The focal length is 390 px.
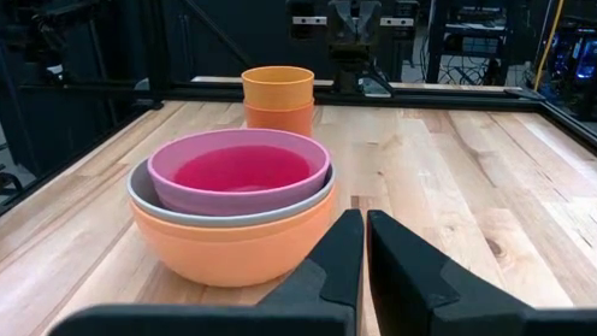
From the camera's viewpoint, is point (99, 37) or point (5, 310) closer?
point (5, 310)

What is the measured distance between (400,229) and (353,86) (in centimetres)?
66.9

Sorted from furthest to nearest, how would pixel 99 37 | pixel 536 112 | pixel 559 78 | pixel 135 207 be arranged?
pixel 559 78 → pixel 99 37 → pixel 536 112 → pixel 135 207

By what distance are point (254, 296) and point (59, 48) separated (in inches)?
26.45

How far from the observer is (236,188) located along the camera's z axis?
15.83 inches

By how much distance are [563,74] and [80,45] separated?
3.285 metres

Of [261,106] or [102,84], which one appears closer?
[261,106]

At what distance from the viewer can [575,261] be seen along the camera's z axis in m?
0.340

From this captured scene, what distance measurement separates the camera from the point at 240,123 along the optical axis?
66.5 cm

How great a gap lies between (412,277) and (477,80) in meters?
2.950

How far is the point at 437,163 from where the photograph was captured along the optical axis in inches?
20.51

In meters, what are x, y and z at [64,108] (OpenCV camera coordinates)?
(-1.103, -0.280, 1.905)

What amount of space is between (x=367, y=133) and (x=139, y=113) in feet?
1.340

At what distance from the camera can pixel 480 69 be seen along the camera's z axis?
2.638 meters

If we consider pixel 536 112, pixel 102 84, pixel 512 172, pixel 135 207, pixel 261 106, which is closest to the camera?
pixel 135 207

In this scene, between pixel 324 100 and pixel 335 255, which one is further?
pixel 324 100

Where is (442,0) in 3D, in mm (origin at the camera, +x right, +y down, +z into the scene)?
(921, -1070, 2399)

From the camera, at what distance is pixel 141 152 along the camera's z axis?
0.564 metres

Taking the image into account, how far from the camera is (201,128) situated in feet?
2.111

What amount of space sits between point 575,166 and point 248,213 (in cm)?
47.7

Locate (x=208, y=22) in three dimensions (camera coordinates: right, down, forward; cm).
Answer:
(-16.3, -26.6, 71.7)

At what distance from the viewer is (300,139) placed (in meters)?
0.381

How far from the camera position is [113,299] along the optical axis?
1.043 ft
